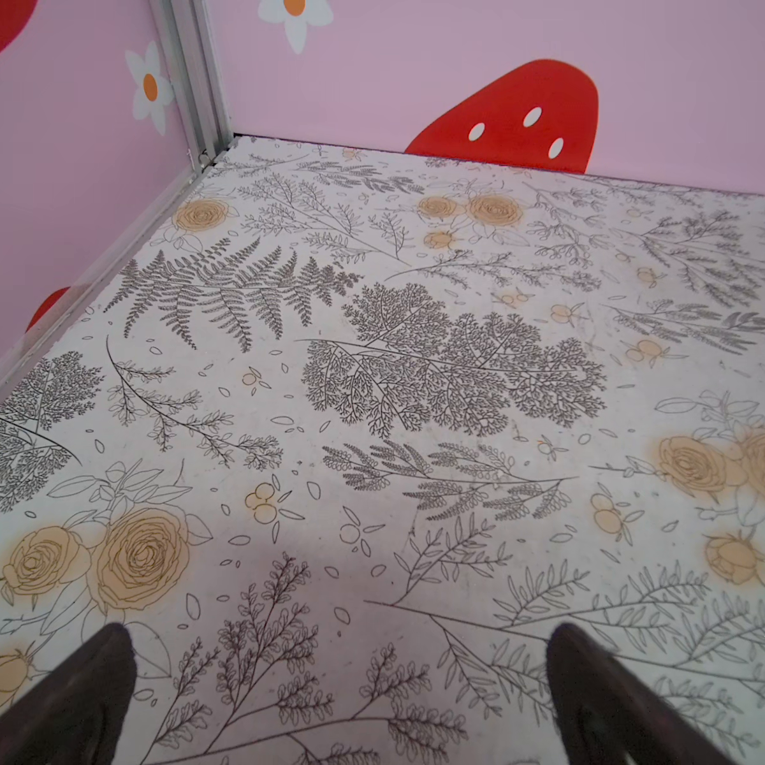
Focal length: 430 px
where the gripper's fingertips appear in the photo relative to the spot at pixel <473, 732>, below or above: above
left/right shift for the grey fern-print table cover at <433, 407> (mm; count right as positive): 44
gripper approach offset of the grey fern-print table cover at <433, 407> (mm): 122
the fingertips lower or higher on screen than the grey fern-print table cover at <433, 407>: lower
